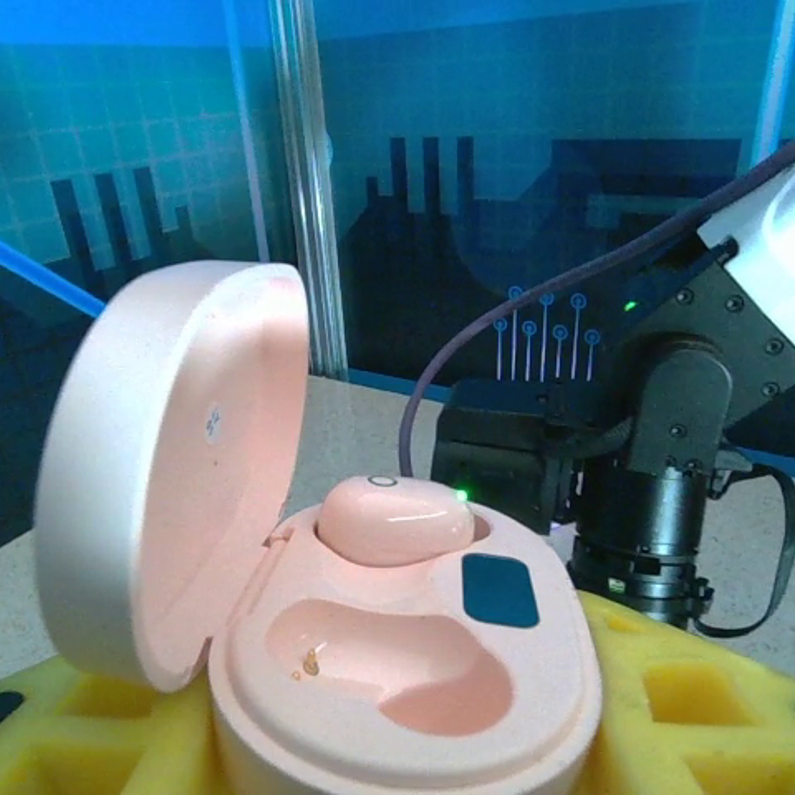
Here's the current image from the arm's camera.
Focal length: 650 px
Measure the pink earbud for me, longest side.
approximately 2.2 centimetres
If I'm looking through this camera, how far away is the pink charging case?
approximately 7.0 centimetres
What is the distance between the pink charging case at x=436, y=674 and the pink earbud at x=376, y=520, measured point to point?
approximately 2.3 centimetres
